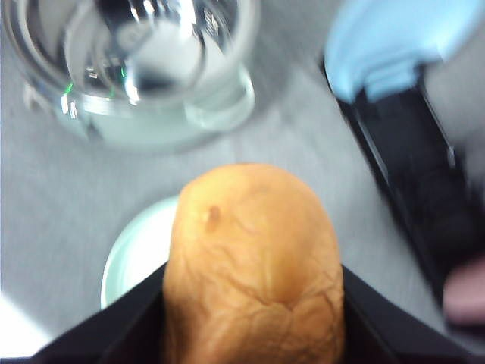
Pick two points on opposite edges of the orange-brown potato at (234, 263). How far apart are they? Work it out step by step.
Physical size ≈ 4.8 cm
Endpoints: (167, 263), (339, 263)
Size in pixels = 339 − 167 = 172 px
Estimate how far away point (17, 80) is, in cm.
43.4
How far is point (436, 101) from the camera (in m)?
0.486
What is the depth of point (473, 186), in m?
0.445
